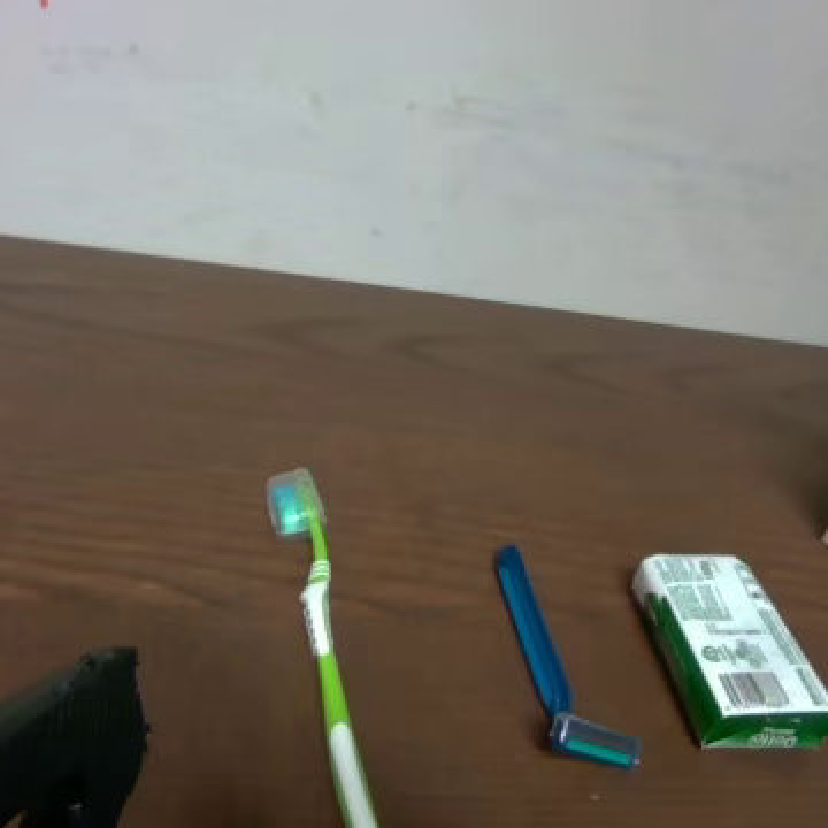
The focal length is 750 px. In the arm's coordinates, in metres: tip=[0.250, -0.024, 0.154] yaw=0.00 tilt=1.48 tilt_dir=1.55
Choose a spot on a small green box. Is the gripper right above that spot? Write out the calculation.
Small green box: pixel (746, 681)
Spot straight below the gripper: below the image
Error right in the image ~ 0.138 m
Error up in the image ~ 0.132 m
Image right, in the arm's axes = (cos(yaw), sin(yaw)) = (cos(0.00), sin(0.00)) = (1.000, 0.000)
Image up, in the arm's axes = (-sin(yaw), cos(yaw)) = (0.000, 1.000)
Move = error right * image right + error up * image up = 0.138 * (1.000, 0.000) + 0.132 * (0.000, 1.000) = (0.138, 0.132) m
New position = tip + move = (0.250, -0.024) + (0.138, 0.132) = (0.388, 0.108) m
Distance to move = sqrt(0.138**2 + 0.132**2) = 0.191 m
Lined up (within 0.02 m)? 0.191 >= 0.02, so no
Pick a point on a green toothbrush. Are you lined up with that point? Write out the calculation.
Green toothbrush: pixel (297, 514)
Spot straight below the gripper: below the image
Error right in the image ~ -0.051 m
Error up in the image ~ 0.206 m
Image right, in the arm's axes = (cos(yaw), sin(yaw)) = (cos(0.00), sin(0.00)) = (1.000, 0.000)
Image up, in the arm's axes = (-sin(yaw), cos(yaw)) = (0.000, 1.000)
Move = error right * image right + error up * image up = -0.051 * (1.000, 0.000) + 0.206 * (0.000, 1.000) = (-0.051, 0.206) m
New position = tip + move = (0.250, -0.024) + (-0.051, 0.206) = (0.199, 0.182) m
Distance to move = sqrt((-0.051)**2 + 0.206**2) = 0.212 m
Lined up (within 0.02 m)? 0.212 >= 0.02, so no
